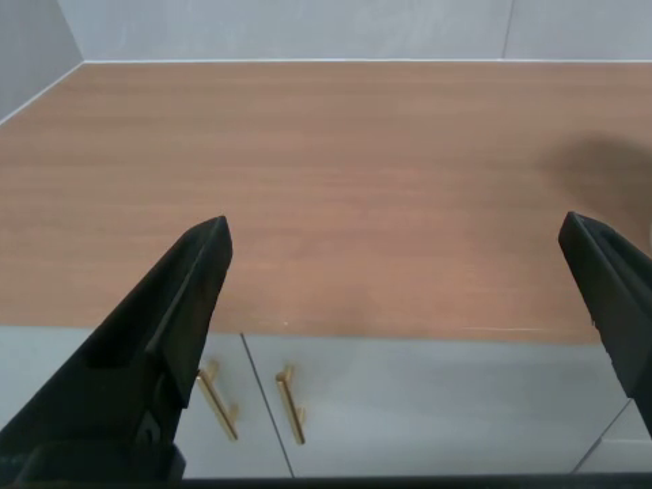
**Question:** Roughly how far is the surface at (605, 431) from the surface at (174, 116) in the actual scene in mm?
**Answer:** Taking depth into account, the surface at (605, 431) and the surface at (174, 116) are 733 mm apart.

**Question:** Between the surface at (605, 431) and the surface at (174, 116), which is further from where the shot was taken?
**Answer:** Looking at the surface at (174, 116) and the surface at (605, 431), the one further back is the surface at (174, 116).

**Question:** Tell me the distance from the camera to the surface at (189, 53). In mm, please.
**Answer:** The range from the camera to the surface at (189, 53) is 864 mm.

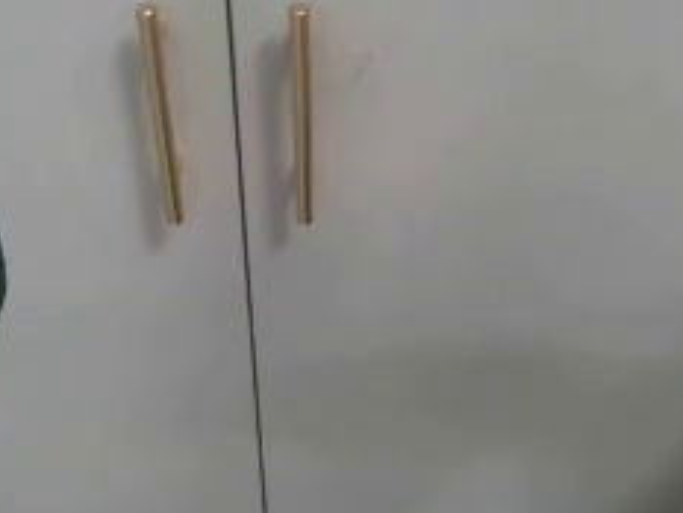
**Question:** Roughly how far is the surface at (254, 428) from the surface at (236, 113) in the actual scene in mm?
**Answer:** Taking depth into account, the surface at (254, 428) and the surface at (236, 113) are 332 mm apart.

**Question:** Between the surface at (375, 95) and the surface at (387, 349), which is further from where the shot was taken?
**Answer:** Looking at the surface at (387, 349) and the surface at (375, 95), the one further back is the surface at (387, 349).

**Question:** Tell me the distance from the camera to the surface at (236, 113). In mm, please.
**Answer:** The range from the camera to the surface at (236, 113) is 597 mm.

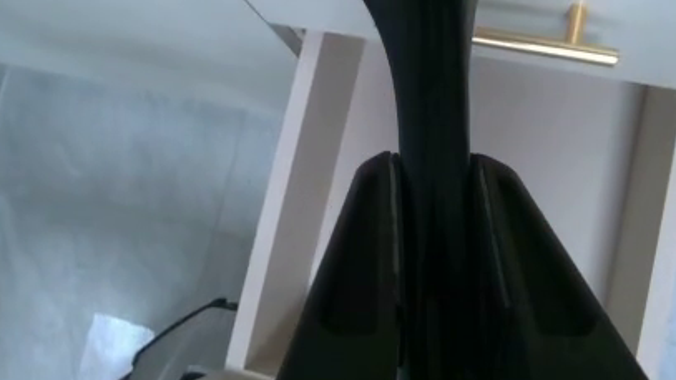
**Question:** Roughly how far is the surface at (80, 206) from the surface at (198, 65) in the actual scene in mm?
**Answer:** Taking depth into account, the surface at (80, 206) and the surface at (198, 65) are 714 mm apart.

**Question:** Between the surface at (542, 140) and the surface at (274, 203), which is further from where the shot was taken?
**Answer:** Looking at the surface at (274, 203) and the surface at (542, 140), the one further back is the surface at (542, 140).

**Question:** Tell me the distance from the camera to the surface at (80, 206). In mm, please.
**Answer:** The range from the camera to the surface at (80, 206) is 1241 mm.

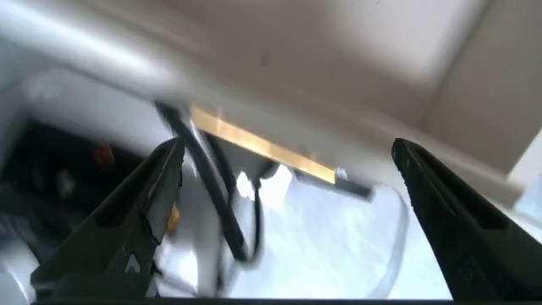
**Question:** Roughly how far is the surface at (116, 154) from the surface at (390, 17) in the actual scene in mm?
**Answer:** Taking depth into account, the surface at (116, 154) and the surface at (390, 17) are 451 mm apart.

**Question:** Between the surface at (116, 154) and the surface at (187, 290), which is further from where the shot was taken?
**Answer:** Looking at the surface at (187, 290) and the surface at (116, 154), the one further back is the surface at (187, 290).

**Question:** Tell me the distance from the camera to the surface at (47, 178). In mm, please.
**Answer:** The range from the camera to the surface at (47, 178) is 440 mm.

